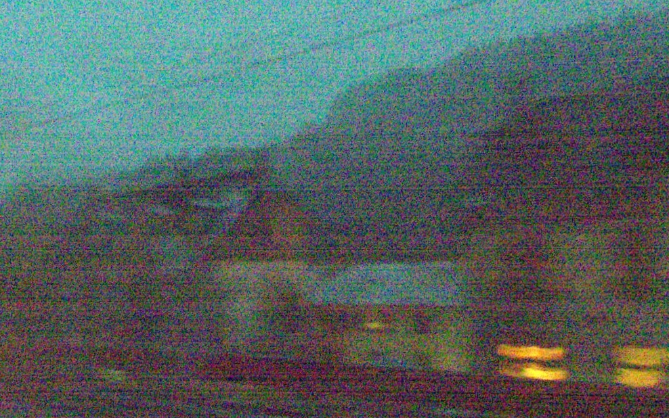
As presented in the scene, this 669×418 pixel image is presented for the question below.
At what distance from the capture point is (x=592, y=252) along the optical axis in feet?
73.5

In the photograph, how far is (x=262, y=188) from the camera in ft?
116

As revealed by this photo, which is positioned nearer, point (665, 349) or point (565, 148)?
point (665, 349)

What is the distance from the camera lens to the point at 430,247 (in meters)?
18.6

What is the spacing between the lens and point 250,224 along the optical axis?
1344 inches

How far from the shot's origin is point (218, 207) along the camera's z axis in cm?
3441

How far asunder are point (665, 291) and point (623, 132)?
15.6 feet

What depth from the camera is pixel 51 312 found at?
3352 centimetres

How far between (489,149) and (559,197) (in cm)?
440

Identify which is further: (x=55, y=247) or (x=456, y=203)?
(x=55, y=247)

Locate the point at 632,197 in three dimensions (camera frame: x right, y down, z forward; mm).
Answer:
(8483, -248, 21495)

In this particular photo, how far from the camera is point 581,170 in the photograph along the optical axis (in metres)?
23.4

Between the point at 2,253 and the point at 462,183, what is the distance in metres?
22.1

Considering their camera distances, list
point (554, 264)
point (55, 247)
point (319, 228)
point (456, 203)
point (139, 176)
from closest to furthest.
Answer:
point (554, 264), point (456, 203), point (139, 176), point (55, 247), point (319, 228)

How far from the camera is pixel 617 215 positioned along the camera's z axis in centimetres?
2212

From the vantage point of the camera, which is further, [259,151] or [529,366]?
[259,151]

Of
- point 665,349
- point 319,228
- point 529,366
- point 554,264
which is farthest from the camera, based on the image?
point 319,228

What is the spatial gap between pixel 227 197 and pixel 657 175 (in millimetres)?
20353

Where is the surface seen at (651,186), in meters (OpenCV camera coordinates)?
(8.98, -0.55, 21.55)

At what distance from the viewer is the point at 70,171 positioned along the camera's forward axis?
34354 millimetres

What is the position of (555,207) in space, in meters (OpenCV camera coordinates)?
(6.88, 0.01, 23.12)

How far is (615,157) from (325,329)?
34.7ft

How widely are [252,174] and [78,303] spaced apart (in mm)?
12861
